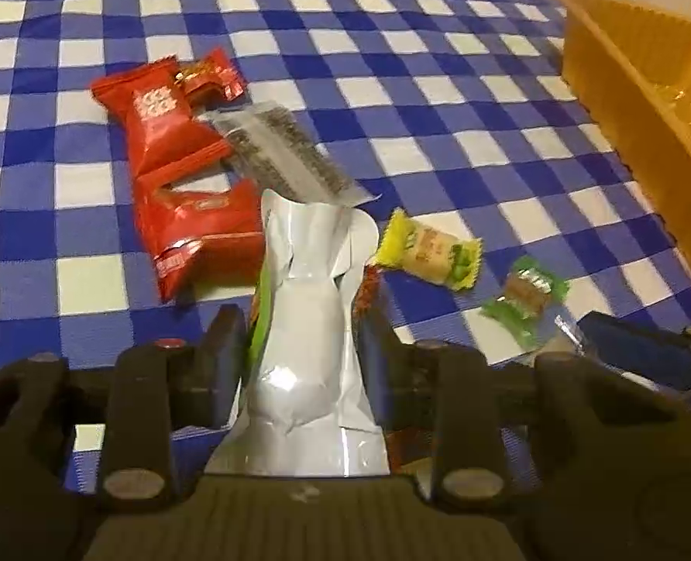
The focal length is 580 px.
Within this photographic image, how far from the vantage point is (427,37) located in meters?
0.40

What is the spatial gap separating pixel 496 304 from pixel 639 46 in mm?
317

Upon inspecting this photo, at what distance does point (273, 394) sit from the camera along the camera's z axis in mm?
133

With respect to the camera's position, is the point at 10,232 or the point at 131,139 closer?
the point at 10,232

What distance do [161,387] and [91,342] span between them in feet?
0.45

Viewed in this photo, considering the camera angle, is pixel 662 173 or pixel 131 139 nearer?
pixel 131 139

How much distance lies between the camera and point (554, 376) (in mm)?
95

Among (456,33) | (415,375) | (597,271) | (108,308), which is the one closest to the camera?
(415,375)

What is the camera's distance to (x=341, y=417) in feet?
0.44

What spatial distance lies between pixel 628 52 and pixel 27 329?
470 mm

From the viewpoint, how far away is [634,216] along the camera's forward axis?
32.7 centimetres

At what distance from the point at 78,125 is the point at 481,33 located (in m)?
0.32

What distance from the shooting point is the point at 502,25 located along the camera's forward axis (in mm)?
439

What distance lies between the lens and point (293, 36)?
1.164ft

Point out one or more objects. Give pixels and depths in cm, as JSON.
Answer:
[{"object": "grey printed packet", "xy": [276, 151], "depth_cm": 26.0}, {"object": "silver pouch", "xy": [311, 347], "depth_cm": 14.2}]

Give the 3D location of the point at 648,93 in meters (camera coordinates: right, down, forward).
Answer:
(0.182, -0.102, 0.296)

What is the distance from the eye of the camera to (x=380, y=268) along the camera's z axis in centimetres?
25.7

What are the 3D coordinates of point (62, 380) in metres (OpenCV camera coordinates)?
(-0.046, 0.018, 0.086)
